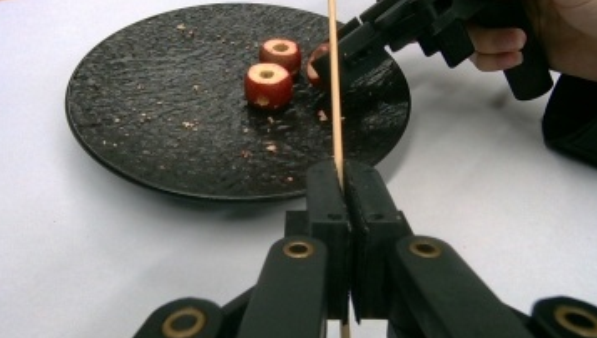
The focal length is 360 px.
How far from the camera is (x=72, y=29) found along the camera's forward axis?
0.299 meters

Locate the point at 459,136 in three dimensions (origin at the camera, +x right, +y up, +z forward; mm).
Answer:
(108, 22, 242)

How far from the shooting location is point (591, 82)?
24.3cm

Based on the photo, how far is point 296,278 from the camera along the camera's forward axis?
6.3cm

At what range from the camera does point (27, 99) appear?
23.4 centimetres

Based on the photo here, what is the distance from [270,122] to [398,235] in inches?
6.12

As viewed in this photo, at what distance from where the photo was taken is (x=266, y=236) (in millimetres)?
177

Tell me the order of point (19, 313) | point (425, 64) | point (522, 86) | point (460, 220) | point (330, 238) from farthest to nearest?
point (425, 64) → point (522, 86) → point (460, 220) → point (19, 313) → point (330, 238)

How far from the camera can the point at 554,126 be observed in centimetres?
24.3

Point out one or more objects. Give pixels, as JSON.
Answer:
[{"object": "thin wooden skewer", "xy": [333, 71]}]

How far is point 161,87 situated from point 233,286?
0.462 ft

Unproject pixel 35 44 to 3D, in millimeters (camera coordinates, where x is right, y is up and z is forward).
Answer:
(-204, 97, 279)

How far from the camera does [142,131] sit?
0.201 m

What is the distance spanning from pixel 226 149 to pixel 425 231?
0.114 metres

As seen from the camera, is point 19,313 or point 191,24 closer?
point 19,313

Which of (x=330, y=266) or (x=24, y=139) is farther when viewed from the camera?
(x=24, y=139)

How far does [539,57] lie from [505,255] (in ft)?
0.434

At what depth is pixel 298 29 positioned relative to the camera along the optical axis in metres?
0.289
